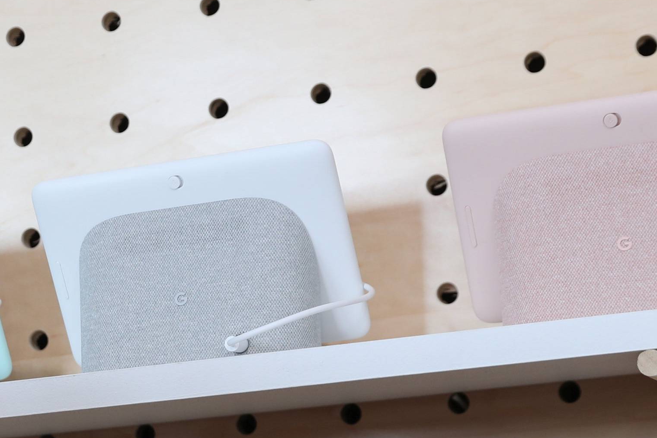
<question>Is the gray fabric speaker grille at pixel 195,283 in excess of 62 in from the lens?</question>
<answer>no</answer>
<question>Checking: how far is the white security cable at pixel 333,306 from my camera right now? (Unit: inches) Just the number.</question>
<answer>29.9</answer>
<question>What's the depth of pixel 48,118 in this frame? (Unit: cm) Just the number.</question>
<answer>96.7</answer>
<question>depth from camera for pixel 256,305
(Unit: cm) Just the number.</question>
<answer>77.8</answer>
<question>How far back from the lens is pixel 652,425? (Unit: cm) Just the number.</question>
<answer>83.2</answer>
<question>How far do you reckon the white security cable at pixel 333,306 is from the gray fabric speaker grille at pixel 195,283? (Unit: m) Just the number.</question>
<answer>0.081</answer>
